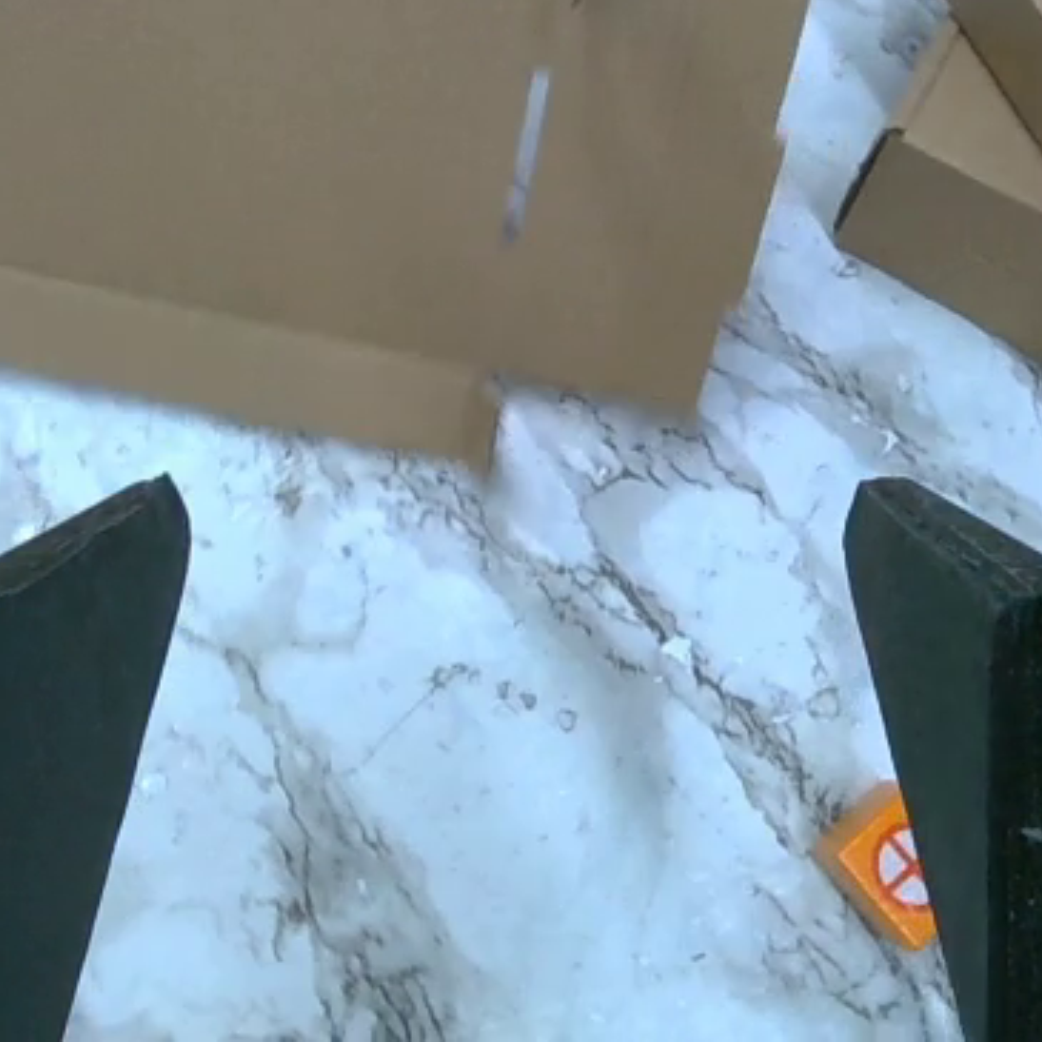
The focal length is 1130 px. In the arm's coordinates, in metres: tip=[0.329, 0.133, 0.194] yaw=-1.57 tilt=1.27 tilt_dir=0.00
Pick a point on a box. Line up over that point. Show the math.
Box: at (206, 27)
Going straight down, the gripper lands at: (526, 673)
Error right in the picture ~ -0.080 m
Error up in the picture ~ 0.149 m
Picture right, in the arm's axes = (cos(yaw), sin(yaw)) = (cos(-1.57), sin(-1.57)) = (0.001, -1.000)
Picture up, in the arm's axes = (-sin(yaw), cos(yaw)) = (1.000, 0.001)
Move = error right * picture right + error up * picture up = -0.080 * (0.001, -1.000) + 0.149 * (1.000, 0.001) = (0.149, 0.080) m
Target = tip + move = (0.329, 0.133) + (0.149, 0.080) = (0.478, 0.213) m
Distance to move = sqrt(0.149**2 + 0.080**2) = 0.169 m
Lined up before the move (within 0.02 m)? 0.169 >= 0.02, so no
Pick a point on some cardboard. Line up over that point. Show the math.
Cardboard: at (252, 372)
Going straight down, the gripper lands at: (526, 673)
Error right in the picture ~ -0.080 m
Error up in the picture ~ 0.085 m
Picture right, in the arm's axes = (cos(yaw), sin(yaw)) = (cos(-1.57), sin(-1.57)) = (0.001, -1.000)
Picture up, in the arm's axes = (-sin(yaw), cos(yaw)) = (1.000, 0.001)
Move = error right * picture right + error up * picture up = -0.080 * (0.001, -1.000) + 0.085 * (1.000, 0.001) = (0.085, 0.080) m
Target = tip + move = (0.329, 0.133) + (0.085, 0.080) = (0.414, 0.213) m
Distance to move = sqrt(0.085**2 + 0.080**2) = 0.117 m
Lined up before the move (within 0.02 m)? 0.117 >= 0.02, so no
